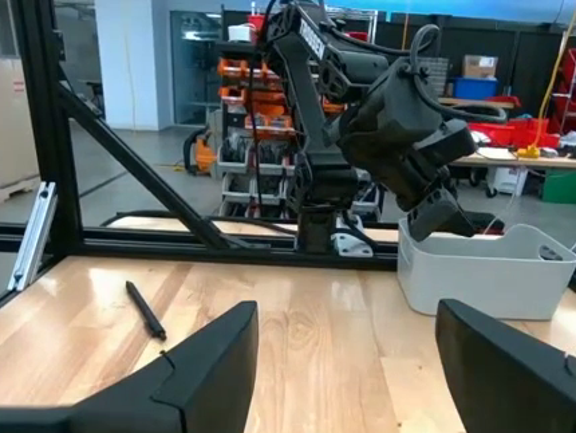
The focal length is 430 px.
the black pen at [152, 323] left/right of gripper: left
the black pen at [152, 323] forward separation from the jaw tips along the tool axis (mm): 304
